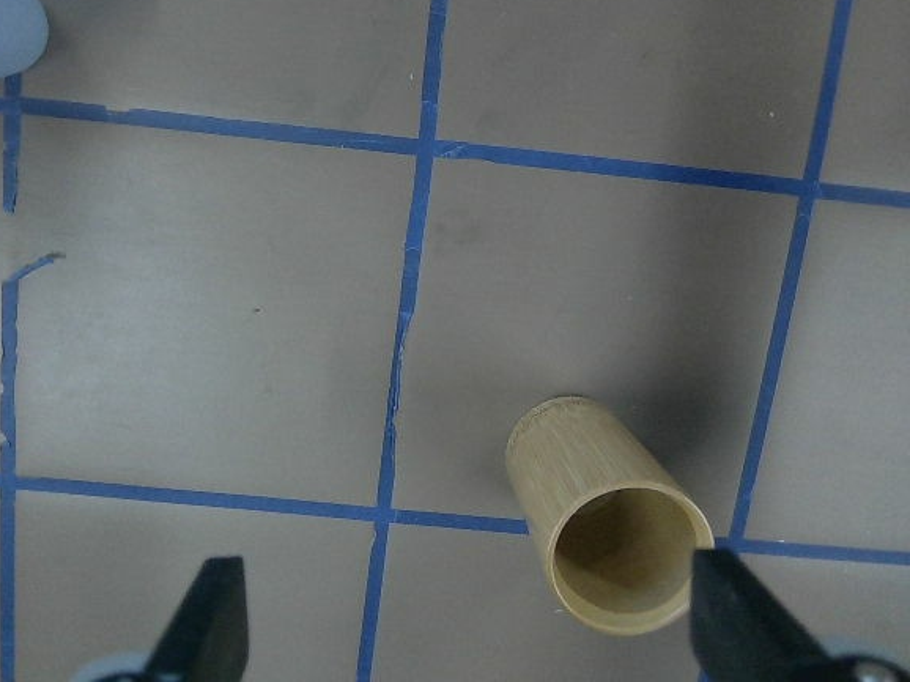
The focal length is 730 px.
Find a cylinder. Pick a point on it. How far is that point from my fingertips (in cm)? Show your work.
Where the fingertips would meet: pixel (463, 567), depth: about 16.0 cm
Cylinder: pixel (617, 531), depth: about 43.4 cm
Ahead = object depth - fingertip depth = 43.4 - 16.0 = 27.4 cm
Right of the fingertips: about 11.2 cm
Down from the fingertips: about 7.7 cm
Straight-line distance = sqrt(ahead^2 + right^2 + down^2) = sqrt(27.4^2 + 11.2^2 + 7.7^2) = 30.6 cm
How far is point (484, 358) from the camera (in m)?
0.47
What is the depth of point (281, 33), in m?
0.43
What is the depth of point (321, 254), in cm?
45.1
